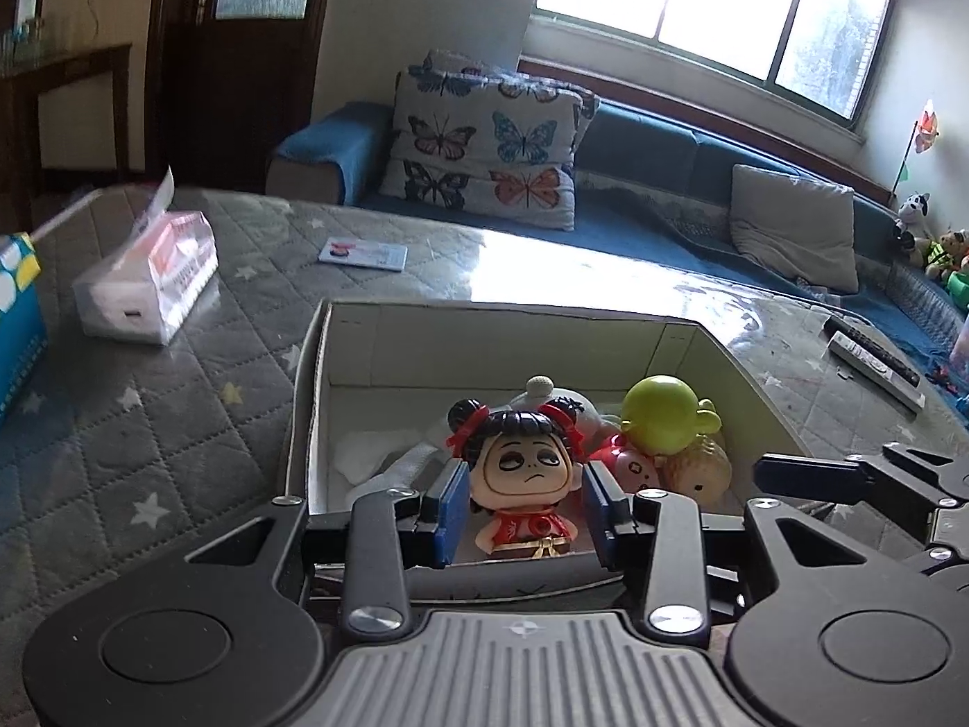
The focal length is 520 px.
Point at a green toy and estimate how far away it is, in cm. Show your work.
Location: (662, 412)
Opposite edges: (625, 435), (697, 396)
Span in the image = sqrt((697 - 625)**2 + (435 - 396)**2) = 82 px
Actual span ~ 4.9 cm
Depth = focal length * actual span / span in the image = 520 * 4.9 / 82 = 31.1 cm
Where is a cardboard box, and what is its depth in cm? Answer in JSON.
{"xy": [381, 368], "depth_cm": 33.7}
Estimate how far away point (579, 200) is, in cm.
183.5
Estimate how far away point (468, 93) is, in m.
1.49
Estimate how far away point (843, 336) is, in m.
0.60
